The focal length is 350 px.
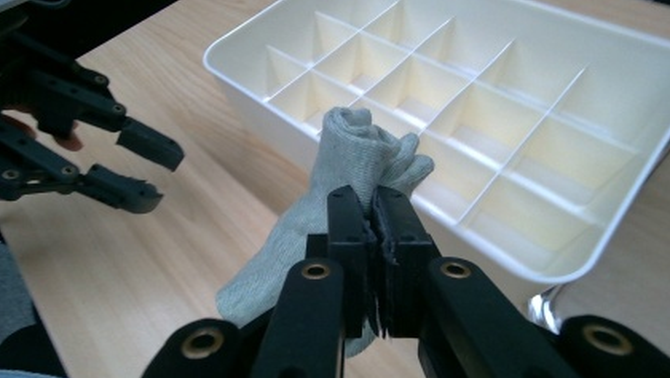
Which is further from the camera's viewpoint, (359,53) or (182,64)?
(182,64)

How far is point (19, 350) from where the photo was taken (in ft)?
1.08

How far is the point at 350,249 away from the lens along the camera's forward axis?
0.225ft

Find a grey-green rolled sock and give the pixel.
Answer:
[346,157]

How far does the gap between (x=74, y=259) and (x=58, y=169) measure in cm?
13.8

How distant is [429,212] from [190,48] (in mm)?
375

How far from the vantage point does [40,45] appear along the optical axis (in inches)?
8.00

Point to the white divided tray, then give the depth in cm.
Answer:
(493, 128), 27.7 cm

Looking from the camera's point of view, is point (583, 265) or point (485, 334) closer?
point (485, 334)

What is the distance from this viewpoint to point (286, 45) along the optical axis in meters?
0.33

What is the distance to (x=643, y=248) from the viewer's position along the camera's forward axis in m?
0.23

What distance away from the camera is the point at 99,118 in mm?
219

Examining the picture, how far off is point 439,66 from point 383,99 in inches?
2.00

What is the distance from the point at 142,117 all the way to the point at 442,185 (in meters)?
0.31

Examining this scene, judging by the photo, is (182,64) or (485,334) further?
(182,64)

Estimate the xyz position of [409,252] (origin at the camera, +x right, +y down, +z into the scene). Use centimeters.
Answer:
(1.4, 1.2, 6.8)

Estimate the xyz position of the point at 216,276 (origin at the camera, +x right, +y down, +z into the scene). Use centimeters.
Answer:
(-8.7, 6.5, 25.4)

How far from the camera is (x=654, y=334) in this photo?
20.0cm

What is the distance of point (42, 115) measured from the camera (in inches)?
8.22
